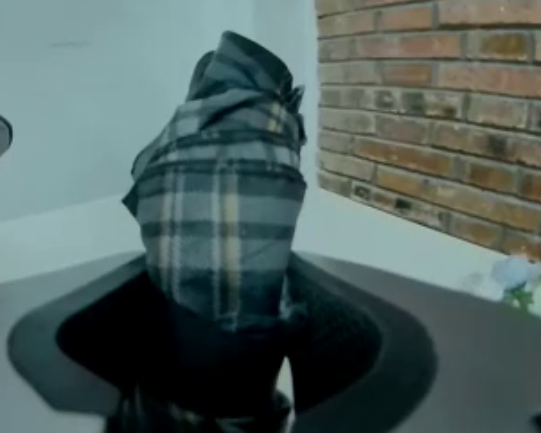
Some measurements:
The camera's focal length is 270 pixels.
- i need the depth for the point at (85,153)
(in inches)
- 19.5 inches
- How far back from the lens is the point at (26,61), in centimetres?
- 32.8 centimetres
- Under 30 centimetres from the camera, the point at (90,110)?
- no
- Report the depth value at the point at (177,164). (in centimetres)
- 9.0 centimetres
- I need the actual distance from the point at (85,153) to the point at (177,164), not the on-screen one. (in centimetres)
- 55.4 centimetres
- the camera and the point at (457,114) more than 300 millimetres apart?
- yes
